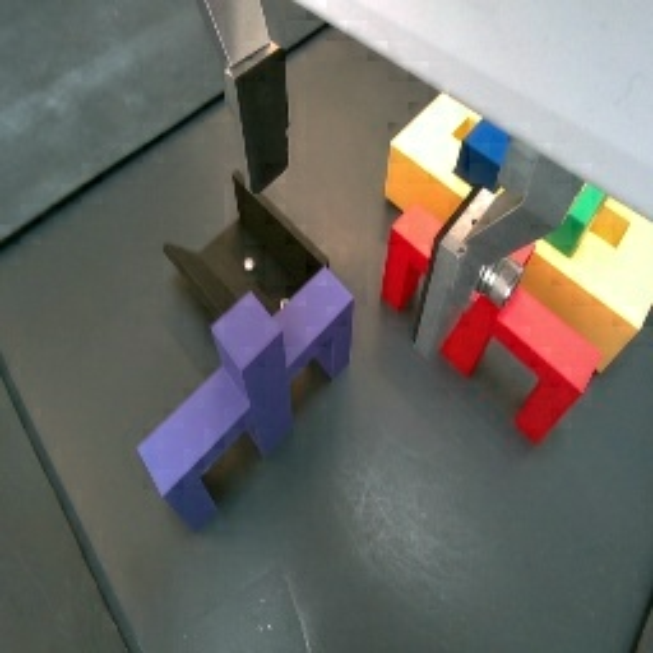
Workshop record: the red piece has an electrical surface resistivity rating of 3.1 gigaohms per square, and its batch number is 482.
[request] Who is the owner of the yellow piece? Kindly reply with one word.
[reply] Unknown
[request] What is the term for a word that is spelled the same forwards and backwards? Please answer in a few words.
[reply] It is a palindrome.
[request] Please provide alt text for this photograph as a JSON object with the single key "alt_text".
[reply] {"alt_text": "A robotic gripper above a dark surface with several brightly coloured blocks and a black bracket-like part."}
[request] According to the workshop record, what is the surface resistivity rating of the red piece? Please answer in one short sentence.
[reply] The rating of the red piece is 3.1 gigaohms per square.
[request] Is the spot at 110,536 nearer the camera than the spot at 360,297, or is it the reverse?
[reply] The spot at 110,536
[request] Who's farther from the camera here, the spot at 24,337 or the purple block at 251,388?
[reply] The spot at 24,337
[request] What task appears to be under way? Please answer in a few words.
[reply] Robotic manipulation of coloured blocks
